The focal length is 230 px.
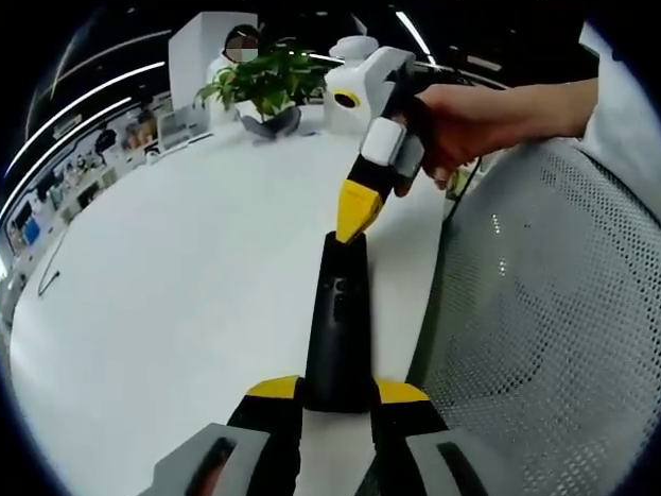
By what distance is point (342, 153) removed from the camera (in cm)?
42.5

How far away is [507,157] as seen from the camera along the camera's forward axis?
0.527 ft

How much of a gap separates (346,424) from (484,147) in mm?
225

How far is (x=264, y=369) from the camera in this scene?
0.416 feet

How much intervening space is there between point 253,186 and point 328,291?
0.257 meters

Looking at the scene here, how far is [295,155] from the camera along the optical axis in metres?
0.426

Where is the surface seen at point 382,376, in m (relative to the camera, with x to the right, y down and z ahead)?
(0.032, 0.079, 0.119)

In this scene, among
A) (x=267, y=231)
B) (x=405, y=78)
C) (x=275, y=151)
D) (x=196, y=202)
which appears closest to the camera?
(x=405, y=78)

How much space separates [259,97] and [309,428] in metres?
0.721

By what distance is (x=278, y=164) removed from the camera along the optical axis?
1.300ft

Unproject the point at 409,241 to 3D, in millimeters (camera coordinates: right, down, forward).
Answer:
(77, -7, 213)

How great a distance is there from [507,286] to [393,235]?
12.5cm

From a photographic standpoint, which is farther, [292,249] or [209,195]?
[209,195]

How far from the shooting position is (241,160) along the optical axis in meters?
0.434

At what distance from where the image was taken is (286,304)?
0.546 feet

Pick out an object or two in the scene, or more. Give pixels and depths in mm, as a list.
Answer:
- remote control (337,321): 121 mm

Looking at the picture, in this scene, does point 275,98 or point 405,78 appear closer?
point 405,78

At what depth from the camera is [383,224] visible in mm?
237
